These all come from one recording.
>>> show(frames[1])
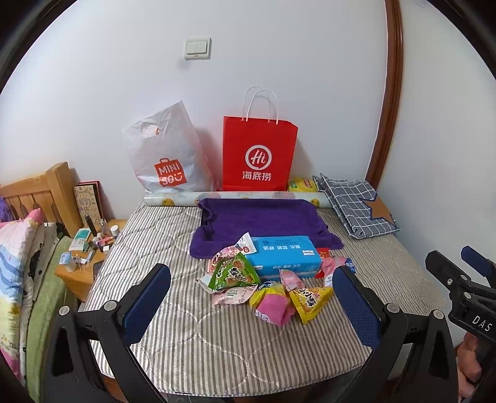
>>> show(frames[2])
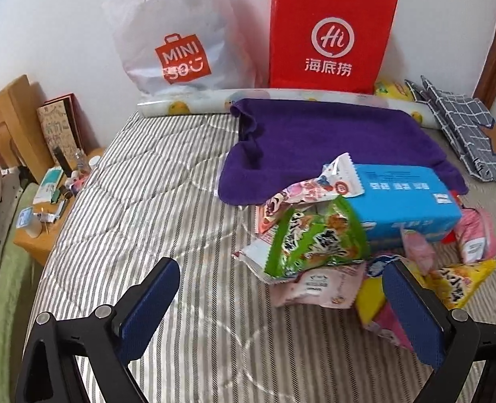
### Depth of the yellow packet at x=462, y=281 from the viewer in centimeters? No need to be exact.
15 cm

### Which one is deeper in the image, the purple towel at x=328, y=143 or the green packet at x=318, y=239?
the purple towel

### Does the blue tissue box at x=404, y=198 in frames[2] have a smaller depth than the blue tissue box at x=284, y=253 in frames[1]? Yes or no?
yes

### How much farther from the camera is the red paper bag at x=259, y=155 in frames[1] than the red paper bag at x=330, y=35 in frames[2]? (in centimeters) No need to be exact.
23 cm

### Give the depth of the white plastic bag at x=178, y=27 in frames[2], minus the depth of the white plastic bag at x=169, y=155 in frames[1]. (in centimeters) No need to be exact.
-18 cm

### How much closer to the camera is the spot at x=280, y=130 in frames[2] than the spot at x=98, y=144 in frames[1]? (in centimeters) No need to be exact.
17 cm

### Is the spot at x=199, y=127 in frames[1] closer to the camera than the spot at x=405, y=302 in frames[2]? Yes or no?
no

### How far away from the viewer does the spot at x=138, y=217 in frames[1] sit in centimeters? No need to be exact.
52 cm

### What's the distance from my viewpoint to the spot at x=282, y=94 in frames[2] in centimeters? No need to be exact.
42 cm

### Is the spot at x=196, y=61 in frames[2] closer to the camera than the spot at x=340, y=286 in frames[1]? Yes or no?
no

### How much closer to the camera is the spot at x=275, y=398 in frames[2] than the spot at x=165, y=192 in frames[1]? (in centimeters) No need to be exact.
42 cm

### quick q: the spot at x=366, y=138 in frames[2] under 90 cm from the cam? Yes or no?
yes

